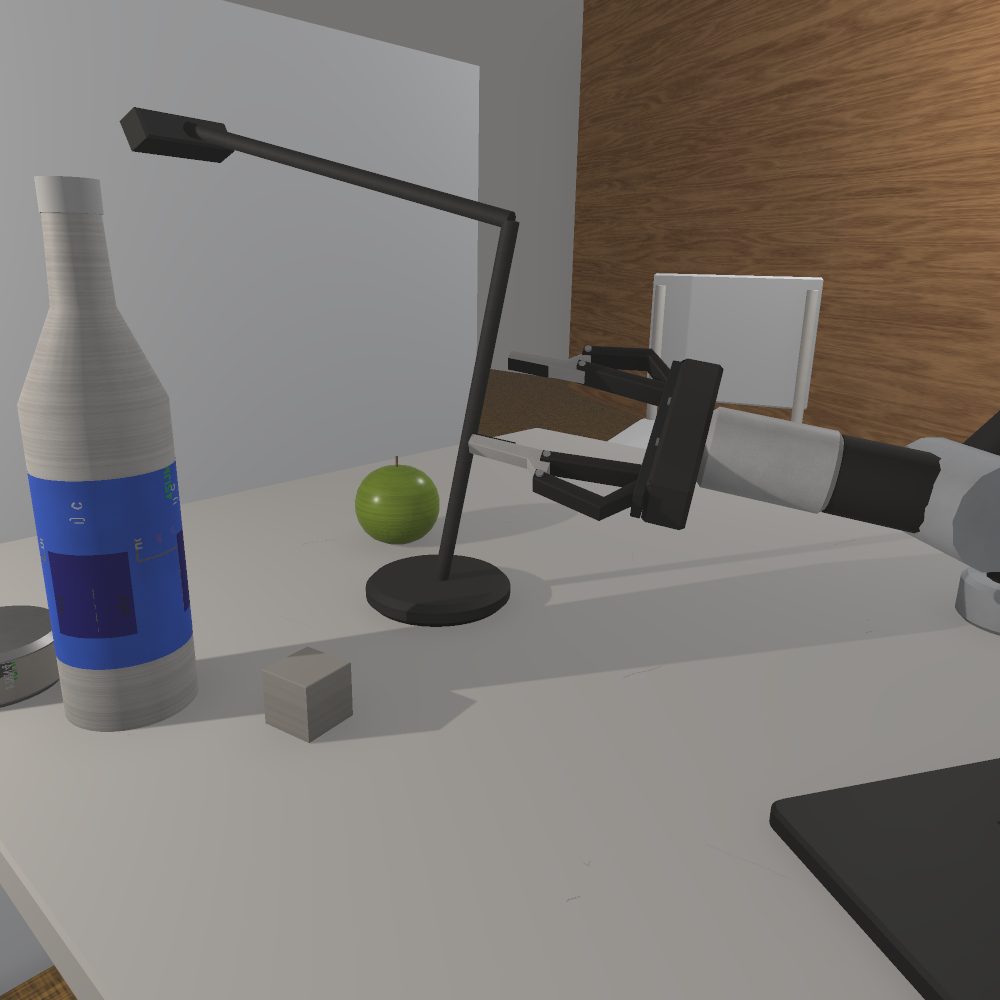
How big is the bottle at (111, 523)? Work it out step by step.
Real span ≈ 30.1 cm
Edges: (58, 176), (142, 726)
Span in the image = √((142 - 58)² + (726 - 176)²) = 556 px
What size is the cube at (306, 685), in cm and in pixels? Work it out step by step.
Real span ≈ 5.6 cm
Edges: (304, 648), (311, 741)
Span in the image = √((311 - 304)² + (741 - 648)²) = 93 px
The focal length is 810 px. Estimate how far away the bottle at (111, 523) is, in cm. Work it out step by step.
Depth = focal length × real span / span in the image = 810 × 30.1 / 556 = 43.9 cm
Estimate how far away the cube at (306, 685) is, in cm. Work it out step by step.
Depth = focal length × real span / span in the image = 810 × 5.6 / 93 = 48.8 cm
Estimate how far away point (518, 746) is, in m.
0.46
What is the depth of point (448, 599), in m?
0.61
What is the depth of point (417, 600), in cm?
60.9
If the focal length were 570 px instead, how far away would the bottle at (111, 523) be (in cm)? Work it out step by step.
Depth = focal length × real span / span in the image = 570 × 30.1 / 556 = 30.9 cm
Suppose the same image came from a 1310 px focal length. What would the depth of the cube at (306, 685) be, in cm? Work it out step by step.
Depth = focal length × real span / span in the image = 1310 × 5.6 / 93 = 78.9 cm
